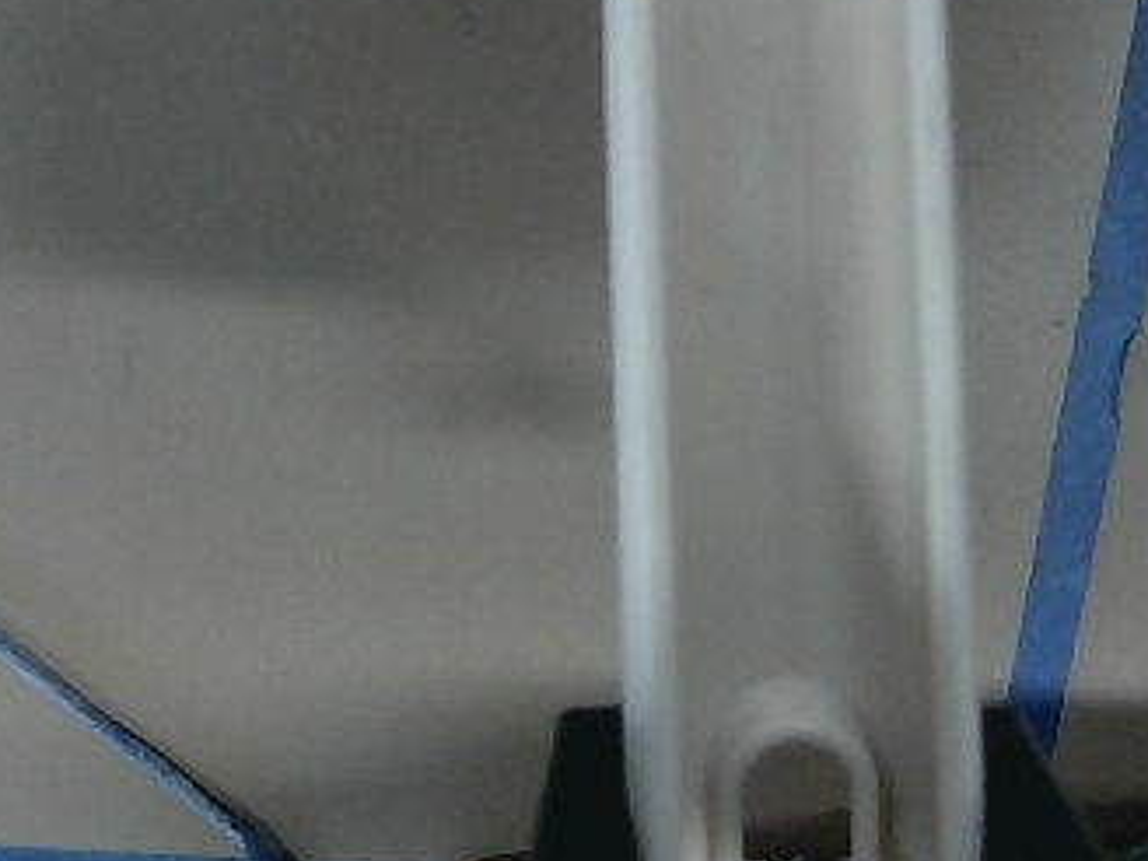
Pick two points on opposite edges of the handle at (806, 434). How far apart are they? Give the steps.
True span: about 3.1 cm
Endpoints: (622, 443), (961, 427)
Apparent span = sqrt((961 - 622)^2 + (443 - 427)^2) = 339 px
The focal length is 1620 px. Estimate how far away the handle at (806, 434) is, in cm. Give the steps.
Depth = focal length * true span / apparent span = 1620 * 3.1 / 339 = 14.8 cm
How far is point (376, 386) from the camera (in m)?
0.252
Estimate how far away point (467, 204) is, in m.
0.244
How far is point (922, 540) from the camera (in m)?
0.148
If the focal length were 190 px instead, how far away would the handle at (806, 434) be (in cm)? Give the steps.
Depth = focal length * true span / apparent span = 190 * 3.1 / 339 = 1.7 cm
